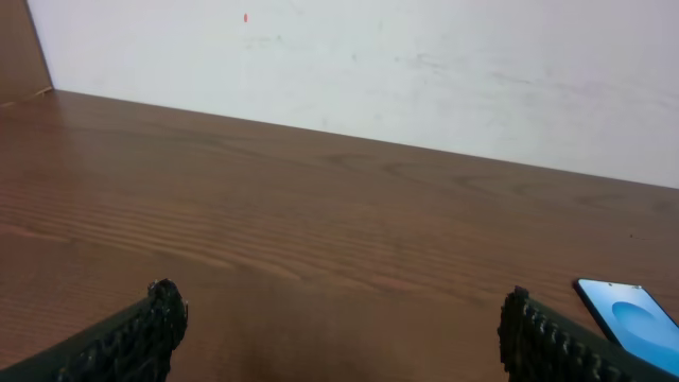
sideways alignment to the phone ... 11 in right
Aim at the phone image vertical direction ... Down
